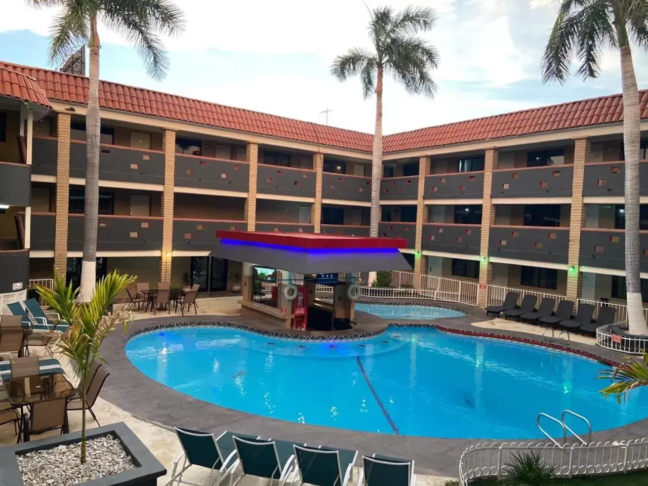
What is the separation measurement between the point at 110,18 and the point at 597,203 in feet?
79.1

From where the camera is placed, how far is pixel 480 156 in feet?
97.6

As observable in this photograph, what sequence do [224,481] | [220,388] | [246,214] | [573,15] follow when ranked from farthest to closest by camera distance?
1. [246,214]
2. [573,15]
3. [220,388]
4. [224,481]

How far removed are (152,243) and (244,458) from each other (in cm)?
1921

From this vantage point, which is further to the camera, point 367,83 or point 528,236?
point 367,83

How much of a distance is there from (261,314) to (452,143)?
15894mm

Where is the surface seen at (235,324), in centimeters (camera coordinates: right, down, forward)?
(-387, 356, 2055)

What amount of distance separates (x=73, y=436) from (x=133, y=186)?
1885 cm

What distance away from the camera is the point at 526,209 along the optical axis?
92.2ft

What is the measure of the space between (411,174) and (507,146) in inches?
376

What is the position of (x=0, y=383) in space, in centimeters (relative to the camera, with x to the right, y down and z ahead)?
(-692, 301, 1009)

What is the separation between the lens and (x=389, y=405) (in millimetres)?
13133

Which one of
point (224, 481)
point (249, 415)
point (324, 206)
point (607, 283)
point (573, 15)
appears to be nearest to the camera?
point (224, 481)

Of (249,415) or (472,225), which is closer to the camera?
(249,415)

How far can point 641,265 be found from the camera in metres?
20.3

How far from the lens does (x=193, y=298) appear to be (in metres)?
21.7

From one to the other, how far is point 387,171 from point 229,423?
28704mm

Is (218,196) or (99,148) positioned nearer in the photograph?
(99,148)

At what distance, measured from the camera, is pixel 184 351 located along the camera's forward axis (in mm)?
17516

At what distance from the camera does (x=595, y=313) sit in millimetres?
22656

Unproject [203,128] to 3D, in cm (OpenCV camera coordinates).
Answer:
(-673, -639, 2631)

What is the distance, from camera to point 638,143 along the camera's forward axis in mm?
18750

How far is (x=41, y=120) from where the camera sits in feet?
73.0
